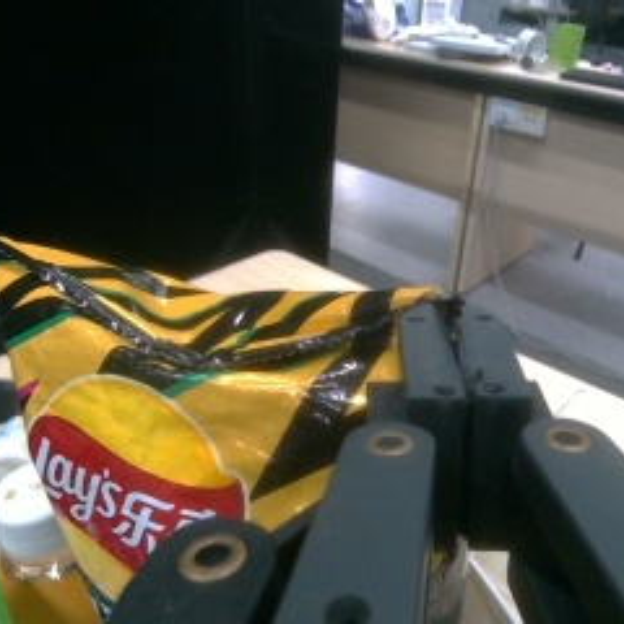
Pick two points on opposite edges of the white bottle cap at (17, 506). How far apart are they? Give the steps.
Real size ≈ 3.0 cm
Edges: (6, 477), (38, 557)
Size in the image = √((38 − 6)² + (557 − 477)²) = 86 px
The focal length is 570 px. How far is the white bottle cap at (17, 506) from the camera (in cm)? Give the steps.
Distance from the camera = focal length × real size ÷ size in the image = 570 × 3.0 ÷ 86 = 19.9 cm
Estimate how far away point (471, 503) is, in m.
0.082
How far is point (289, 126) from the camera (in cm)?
143.8
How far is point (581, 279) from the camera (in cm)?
209.5
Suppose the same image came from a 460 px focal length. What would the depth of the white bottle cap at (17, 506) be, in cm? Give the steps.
Distance from the camera = focal length × real size ÷ size in the image = 460 × 3.0 ÷ 86 = 16.0 cm
